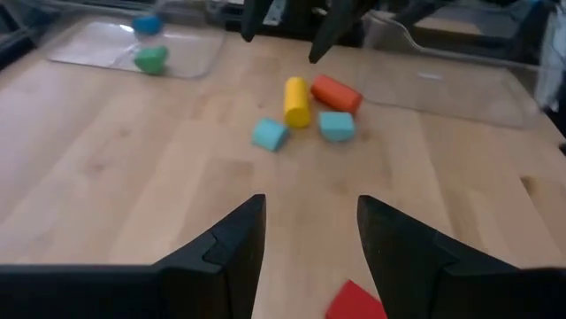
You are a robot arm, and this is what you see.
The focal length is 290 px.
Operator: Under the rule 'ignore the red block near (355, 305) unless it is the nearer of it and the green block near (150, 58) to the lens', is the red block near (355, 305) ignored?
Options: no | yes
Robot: no
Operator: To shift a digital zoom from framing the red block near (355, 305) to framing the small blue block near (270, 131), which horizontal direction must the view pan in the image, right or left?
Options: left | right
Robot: left
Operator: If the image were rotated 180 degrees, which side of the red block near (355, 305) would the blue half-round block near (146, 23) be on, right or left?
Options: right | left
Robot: right
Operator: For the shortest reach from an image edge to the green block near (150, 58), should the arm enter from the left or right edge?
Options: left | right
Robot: left
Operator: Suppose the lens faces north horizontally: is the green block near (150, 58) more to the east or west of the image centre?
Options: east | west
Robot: west
